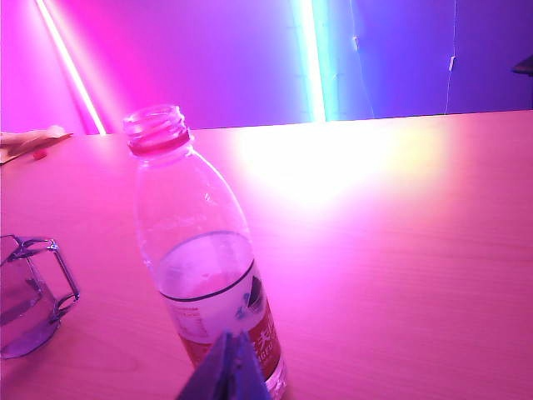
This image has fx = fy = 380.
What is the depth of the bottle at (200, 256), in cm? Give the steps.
Real size ≈ 6.0 cm
Opposite edges: (150, 270), (250, 243)
Size in pixels = √((250 - 150)² + (270 - 243)²) = 104 px
Distance from the camera = focal length · real size / size in pixels = 380 · 6.0 / 104 = 21.9 cm
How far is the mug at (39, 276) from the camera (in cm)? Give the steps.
Real size ≈ 10.8 cm
Opposite edges: (39, 237), (39, 345)
Size in pixels = 345 - 237 = 108 px
Distance from the camera = focal length · real size / size in pixels = 380 · 10.8 / 108 = 38.0 cm
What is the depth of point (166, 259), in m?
0.207
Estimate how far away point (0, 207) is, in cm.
75.1
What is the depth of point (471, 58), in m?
1.721
